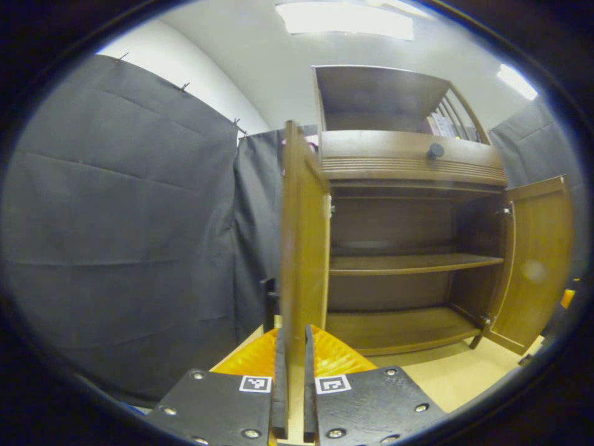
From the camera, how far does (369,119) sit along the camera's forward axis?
0.851 m

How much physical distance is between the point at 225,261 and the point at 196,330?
0.564 metres

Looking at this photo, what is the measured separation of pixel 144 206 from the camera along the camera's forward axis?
73.8 cm

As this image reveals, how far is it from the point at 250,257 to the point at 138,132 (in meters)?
1.152

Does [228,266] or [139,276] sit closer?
[139,276]

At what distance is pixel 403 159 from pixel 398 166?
0.030 m

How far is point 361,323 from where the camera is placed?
71.0 centimetres

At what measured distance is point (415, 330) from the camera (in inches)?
21.64

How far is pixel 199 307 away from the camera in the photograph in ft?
3.224

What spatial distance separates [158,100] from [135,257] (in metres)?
1.000

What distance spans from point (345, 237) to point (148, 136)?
3.723 feet

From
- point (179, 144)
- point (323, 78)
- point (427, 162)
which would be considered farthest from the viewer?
point (179, 144)

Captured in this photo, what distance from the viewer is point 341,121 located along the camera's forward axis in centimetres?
87.9

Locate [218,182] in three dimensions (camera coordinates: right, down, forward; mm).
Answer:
(-538, -319, 1257)

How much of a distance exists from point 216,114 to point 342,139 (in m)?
1.245

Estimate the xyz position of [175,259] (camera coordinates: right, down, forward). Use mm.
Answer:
(-642, 217, 893)

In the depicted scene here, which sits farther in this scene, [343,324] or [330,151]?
[343,324]

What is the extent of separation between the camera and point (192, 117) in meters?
0.995

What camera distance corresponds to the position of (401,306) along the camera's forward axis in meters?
0.768

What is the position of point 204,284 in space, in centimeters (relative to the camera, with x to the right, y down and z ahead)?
(-55.5, 42.3, 105.1)

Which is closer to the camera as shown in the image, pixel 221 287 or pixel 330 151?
pixel 330 151

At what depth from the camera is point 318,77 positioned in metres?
0.647

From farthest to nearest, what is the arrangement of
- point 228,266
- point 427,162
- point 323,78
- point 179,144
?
point 228,266
point 179,144
point 323,78
point 427,162
